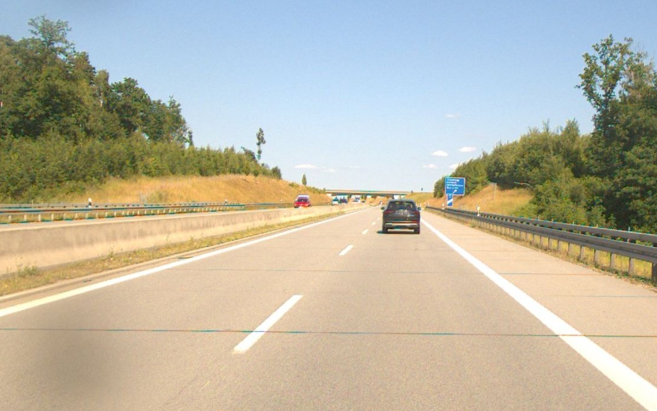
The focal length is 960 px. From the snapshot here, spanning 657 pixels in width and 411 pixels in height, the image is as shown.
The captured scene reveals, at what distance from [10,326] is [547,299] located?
26.1 feet

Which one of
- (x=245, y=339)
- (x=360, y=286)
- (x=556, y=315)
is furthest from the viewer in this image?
(x=360, y=286)

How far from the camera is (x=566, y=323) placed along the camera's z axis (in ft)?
39.7

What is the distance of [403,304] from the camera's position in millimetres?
14406

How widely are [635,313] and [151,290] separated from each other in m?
7.91

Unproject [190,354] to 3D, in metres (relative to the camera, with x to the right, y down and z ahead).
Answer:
(-1.35, 1.40, 9.75)

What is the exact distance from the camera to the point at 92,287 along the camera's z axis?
17.0m

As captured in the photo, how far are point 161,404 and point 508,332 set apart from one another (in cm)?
515

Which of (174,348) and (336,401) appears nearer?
(336,401)

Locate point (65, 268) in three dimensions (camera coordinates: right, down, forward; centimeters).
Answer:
(-534, 123, 2029)

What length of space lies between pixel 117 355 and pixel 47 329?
223 cm

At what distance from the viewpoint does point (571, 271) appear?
21368mm

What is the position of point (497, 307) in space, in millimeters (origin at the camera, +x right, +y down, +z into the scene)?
(2459, 1425, 13889)

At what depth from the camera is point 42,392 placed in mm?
7896

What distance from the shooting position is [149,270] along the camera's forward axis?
21007mm

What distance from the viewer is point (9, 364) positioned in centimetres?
931

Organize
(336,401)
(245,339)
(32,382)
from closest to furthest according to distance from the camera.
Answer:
(336,401) → (32,382) → (245,339)

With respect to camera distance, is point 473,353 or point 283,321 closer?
point 473,353

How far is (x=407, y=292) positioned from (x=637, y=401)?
350 inches

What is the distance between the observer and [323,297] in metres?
15.3

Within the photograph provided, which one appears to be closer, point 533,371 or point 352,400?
point 352,400

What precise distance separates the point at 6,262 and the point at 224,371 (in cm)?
1028

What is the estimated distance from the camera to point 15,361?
937 cm
